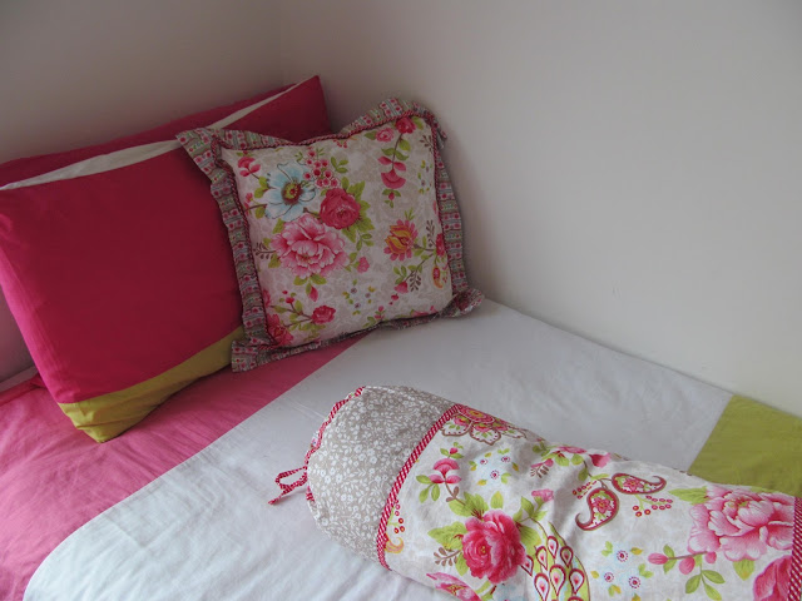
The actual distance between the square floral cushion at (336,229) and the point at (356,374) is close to 26cm.
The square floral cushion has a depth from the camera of 186cm.
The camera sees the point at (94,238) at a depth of 165cm.
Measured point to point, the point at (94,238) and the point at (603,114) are 88cm apart.
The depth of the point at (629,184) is 180cm.
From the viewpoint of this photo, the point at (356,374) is 185cm away.
